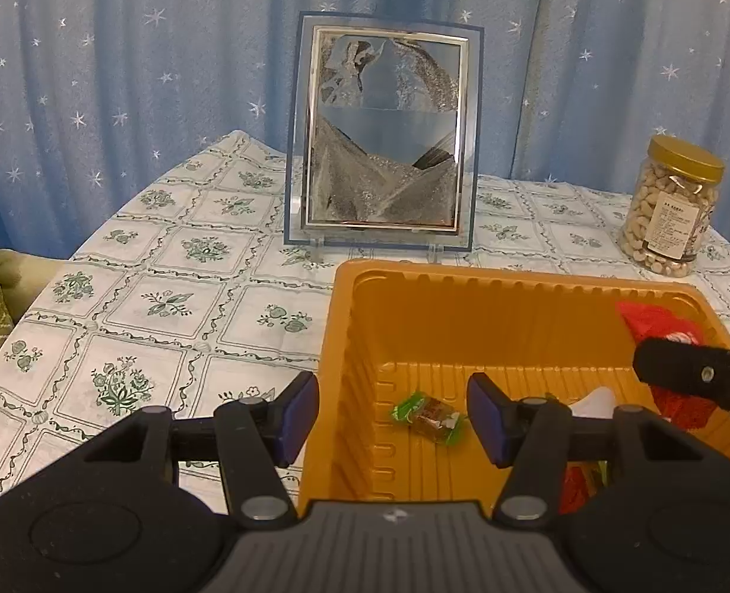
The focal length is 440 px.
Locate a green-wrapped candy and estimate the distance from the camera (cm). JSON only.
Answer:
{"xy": [430, 416], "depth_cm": 24.9}

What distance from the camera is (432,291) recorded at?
0.904 ft

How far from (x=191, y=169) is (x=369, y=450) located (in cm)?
45.1

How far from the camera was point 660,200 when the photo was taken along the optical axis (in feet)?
1.26

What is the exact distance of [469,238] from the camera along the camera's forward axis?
15.89 inches

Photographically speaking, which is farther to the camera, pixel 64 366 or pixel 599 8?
pixel 599 8

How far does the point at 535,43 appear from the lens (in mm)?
519

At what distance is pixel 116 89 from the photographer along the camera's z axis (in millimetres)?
603

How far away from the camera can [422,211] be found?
393 millimetres

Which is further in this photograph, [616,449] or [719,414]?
[719,414]

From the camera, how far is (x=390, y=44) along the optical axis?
35.6cm

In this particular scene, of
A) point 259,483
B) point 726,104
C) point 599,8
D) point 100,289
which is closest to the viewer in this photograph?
point 259,483

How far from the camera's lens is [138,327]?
307mm

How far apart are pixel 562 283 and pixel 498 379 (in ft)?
0.26

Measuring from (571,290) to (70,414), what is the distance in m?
0.34

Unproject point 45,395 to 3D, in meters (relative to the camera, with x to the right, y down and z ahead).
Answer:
(-0.226, 0.072, 0.247)

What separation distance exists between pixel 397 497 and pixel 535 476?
0.17 metres

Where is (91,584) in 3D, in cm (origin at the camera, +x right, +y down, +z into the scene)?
(-3.6, 3.8, 4.0)
